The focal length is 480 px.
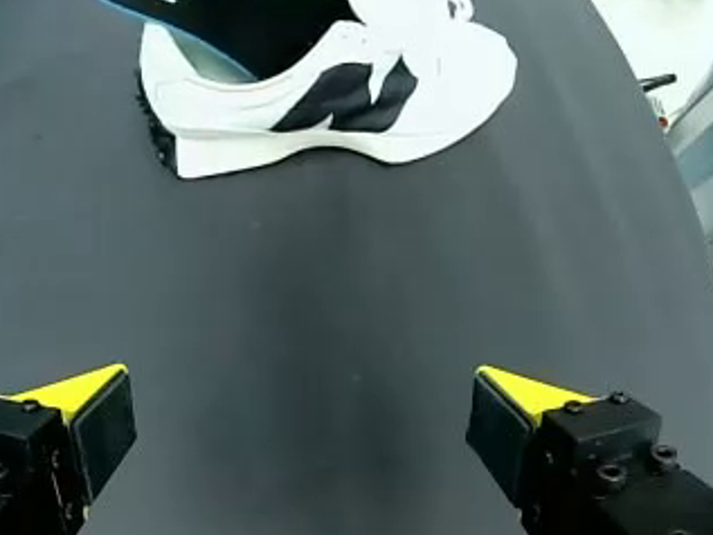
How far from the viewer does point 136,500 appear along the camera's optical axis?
0.248 metres

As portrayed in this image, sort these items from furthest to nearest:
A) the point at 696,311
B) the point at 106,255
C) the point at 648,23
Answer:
the point at 648,23
the point at 696,311
the point at 106,255

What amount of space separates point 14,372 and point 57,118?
202mm

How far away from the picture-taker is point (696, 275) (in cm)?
38.0

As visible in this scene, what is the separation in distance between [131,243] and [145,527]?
190 millimetres

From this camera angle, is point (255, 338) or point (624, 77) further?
point (624, 77)

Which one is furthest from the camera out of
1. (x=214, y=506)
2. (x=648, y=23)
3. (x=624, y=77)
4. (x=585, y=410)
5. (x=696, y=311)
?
(x=648, y=23)

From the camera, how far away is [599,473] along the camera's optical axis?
0.063 meters

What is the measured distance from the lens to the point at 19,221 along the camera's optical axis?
0.281 metres

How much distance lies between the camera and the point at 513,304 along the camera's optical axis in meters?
0.335

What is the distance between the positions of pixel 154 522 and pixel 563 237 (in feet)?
1.179

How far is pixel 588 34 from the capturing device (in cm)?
45.7

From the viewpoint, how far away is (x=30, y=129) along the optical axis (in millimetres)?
302

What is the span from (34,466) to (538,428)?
0.086 meters

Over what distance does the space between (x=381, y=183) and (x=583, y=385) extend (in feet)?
0.720

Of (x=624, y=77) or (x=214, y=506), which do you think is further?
(x=624, y=77)

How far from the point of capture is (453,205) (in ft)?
1.149

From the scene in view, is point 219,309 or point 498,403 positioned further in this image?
point 219,309

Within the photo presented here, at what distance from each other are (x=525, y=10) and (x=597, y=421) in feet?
1.661

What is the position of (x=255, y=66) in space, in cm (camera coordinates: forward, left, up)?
(24.9, 5.7, 11.4)

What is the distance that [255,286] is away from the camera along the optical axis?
0.304 meters

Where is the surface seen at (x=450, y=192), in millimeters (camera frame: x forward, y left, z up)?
(353, -72, 56)

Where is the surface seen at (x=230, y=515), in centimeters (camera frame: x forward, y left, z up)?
(25.8, 7.2, -15.6)
